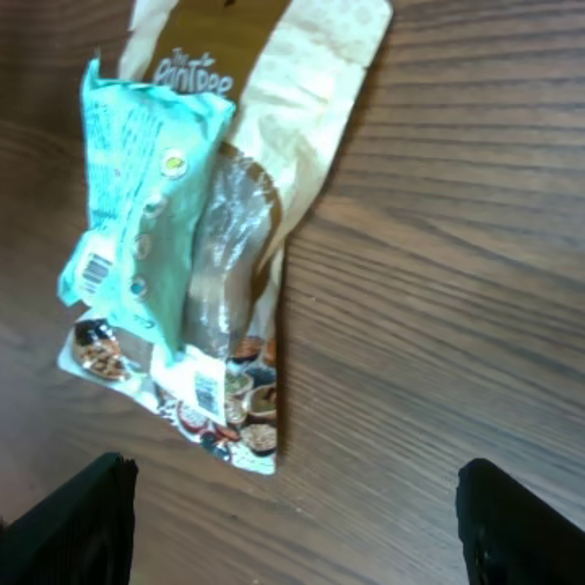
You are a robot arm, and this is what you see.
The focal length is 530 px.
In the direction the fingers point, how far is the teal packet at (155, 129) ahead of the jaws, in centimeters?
around 15.0 cm
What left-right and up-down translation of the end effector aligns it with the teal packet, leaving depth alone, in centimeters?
left: 6.4 cm, up: 4.2 cm
